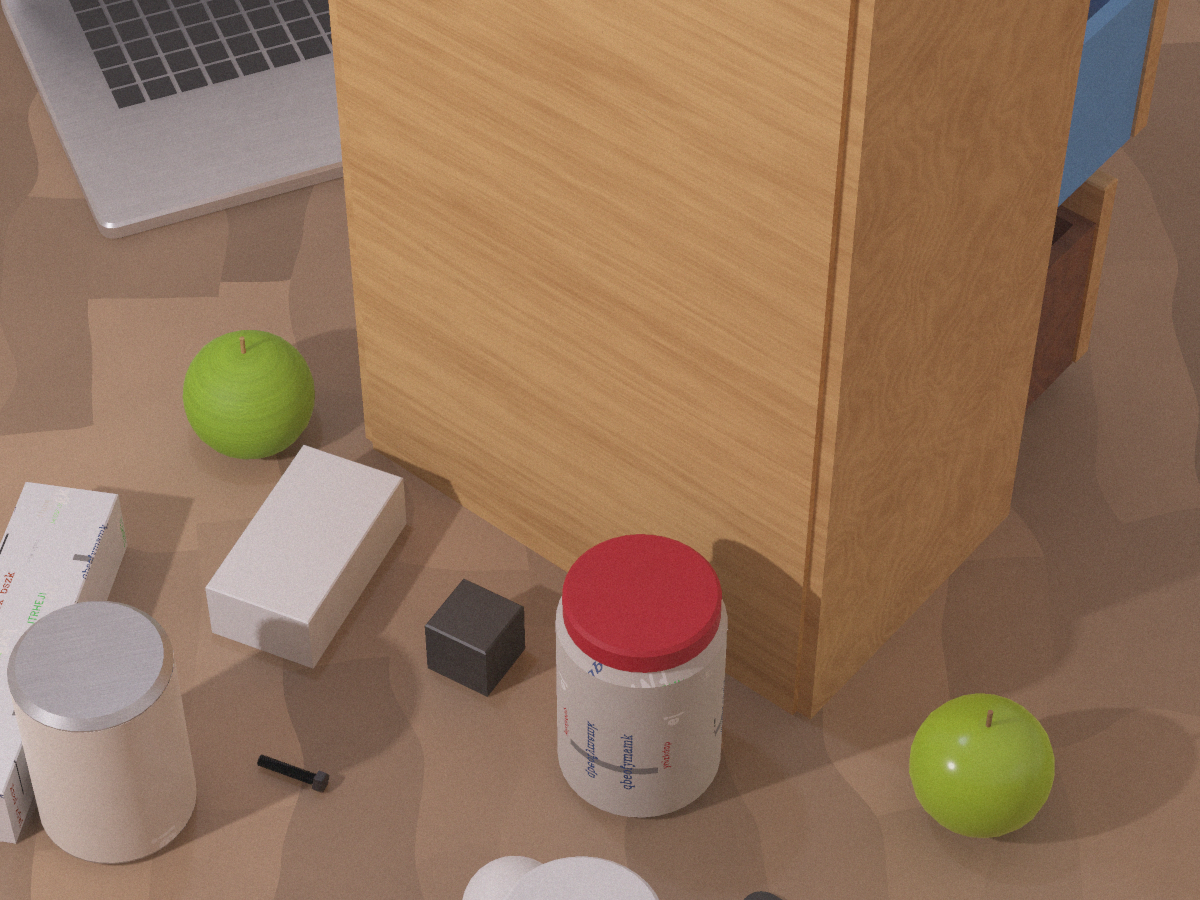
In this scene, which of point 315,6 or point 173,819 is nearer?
point 173,819

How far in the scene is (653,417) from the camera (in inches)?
53.18

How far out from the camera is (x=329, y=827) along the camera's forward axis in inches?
54.32

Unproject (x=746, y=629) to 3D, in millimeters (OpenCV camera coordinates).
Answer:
(70, 86, 1406)

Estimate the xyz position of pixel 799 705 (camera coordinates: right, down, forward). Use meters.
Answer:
(0.097, 0.124, 1.422)

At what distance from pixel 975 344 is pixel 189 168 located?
528 millimetres

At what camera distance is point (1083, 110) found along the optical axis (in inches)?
54.97

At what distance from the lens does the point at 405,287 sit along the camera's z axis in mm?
1426

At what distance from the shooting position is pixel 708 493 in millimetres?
1358

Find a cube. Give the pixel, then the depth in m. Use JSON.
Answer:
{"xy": [475, 637], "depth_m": 1.412}

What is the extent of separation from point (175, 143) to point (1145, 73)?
0.569 m

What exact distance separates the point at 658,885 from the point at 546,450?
220 mm

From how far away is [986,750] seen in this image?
1336 mm

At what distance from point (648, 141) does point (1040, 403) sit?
41.0 cm

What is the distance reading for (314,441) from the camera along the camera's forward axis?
154.5 centimetres

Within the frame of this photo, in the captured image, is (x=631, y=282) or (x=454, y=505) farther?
(x=454, y=505)

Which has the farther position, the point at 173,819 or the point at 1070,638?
the point at 1070,638

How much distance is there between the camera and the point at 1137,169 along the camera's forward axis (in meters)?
1.689

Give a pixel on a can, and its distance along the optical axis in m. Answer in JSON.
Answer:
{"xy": [103, 731], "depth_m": 1.288}
